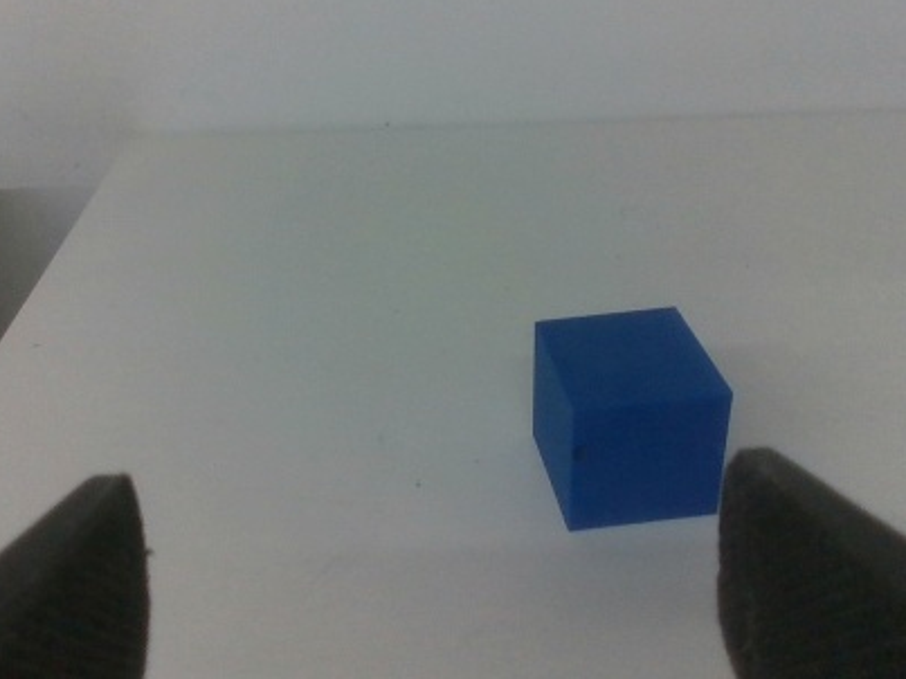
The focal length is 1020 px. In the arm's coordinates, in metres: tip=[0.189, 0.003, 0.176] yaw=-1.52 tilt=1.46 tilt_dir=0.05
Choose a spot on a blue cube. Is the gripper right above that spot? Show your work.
Blue cube: at (632, 417)
Where the gripper would land: below the image
Offset right in the image ≈ 0.061 m
Offset up in the image ≈ 0.159 m
Image right, in the arm's axes = (cos(yaw), sin(yaw)) = (cos(-1.52), sin(-1.52)) = (0.051, -0.999)
Image up, in the arm's axes = (-sin(yaw), cos(yaw)) = (0.999, 0.051)
Move = offset right × image right + offset up × image up = 0.061 × (0.051, -0.999) + 0.159 × (0.999, 0.051) = (0.162, -0.053) m
New position = tip + move = (0.189, 0.003) + (0.162, -0.053) = (0.351, -0.050) m
Distance to move = √(0.162² + (-0.053)²) = 0.170 m
Lined up (within 0.02 m)? 0.170 ≥ 0.02, so no
